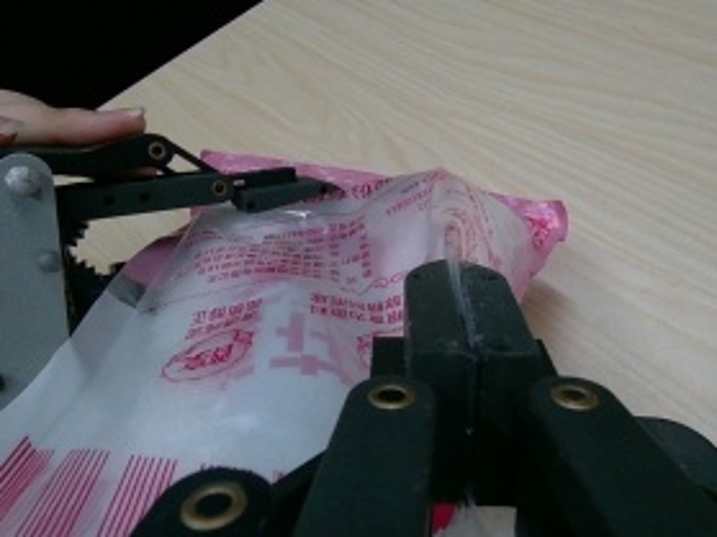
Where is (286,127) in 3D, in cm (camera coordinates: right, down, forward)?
(-4.8, -9.6, 38.6)

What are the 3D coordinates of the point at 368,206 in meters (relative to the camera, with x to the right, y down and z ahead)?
(0.004, -0.021, 0.193)

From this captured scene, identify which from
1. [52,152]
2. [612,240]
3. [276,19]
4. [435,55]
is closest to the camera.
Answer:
[52,152]

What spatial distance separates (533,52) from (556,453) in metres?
0.355

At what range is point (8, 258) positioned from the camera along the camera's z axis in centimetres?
11.9

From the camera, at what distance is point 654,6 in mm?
356

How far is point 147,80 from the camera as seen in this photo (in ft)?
1.564

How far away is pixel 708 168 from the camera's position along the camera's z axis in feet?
0.892

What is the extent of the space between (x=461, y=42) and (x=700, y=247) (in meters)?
0.223

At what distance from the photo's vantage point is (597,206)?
0.277 m

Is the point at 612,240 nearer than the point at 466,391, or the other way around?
the point at 466,391

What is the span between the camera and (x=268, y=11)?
0.489 m

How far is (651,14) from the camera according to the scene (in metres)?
0.352

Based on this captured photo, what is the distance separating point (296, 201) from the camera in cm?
19.9

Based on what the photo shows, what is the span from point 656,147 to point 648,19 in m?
0.120

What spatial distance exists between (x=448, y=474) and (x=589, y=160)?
259 mm

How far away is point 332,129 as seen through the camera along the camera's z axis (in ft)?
1.214

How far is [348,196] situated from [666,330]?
14.9 cm

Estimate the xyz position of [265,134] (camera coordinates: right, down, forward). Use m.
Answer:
(-0.062, -0.091, 0.387)

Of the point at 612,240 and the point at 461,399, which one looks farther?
the point at 612,240

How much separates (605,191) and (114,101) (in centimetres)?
39.0

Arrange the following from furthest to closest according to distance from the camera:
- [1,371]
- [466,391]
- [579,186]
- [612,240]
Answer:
[579,186] → [612,240] → [1,371] → [466,391]

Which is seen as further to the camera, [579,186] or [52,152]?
[579,186]
